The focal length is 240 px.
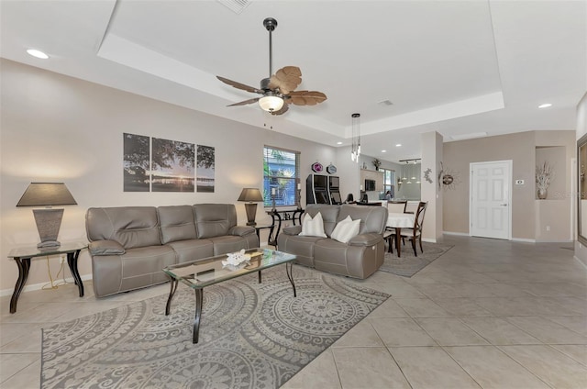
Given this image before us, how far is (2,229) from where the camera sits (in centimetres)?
279

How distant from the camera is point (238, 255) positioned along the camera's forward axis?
8.89 ft

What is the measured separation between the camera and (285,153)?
6.25 meters

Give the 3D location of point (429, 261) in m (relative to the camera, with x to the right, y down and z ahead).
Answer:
(2.32, 1.15, 4.11)

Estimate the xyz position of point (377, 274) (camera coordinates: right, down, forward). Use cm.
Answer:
(122, 117, 351)

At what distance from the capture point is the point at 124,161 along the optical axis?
12.0 ft

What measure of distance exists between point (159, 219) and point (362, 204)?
4.58m

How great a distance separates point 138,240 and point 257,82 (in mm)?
2911

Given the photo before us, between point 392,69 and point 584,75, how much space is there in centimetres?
236

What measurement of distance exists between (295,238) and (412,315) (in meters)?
2.00

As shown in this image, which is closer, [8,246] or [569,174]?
[8,246]

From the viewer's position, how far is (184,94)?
12.0 ft

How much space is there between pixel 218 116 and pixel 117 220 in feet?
8.44

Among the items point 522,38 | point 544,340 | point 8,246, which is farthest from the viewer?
point 8,246

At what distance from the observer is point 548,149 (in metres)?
6.02

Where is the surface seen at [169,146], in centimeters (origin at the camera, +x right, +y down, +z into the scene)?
(-211, -82, 409)

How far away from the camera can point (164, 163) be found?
4051 millimetres

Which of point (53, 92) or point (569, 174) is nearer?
point (53, 92)

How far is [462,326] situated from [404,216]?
240 centimetres

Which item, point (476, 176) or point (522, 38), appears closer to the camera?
point (522, 38)

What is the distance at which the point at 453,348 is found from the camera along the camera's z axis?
1844mm

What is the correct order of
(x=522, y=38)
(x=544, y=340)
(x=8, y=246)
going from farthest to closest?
(x=8, y=246) → (x=522, y=38) → (x=544, y=340)

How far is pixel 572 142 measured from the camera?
18.6 feet
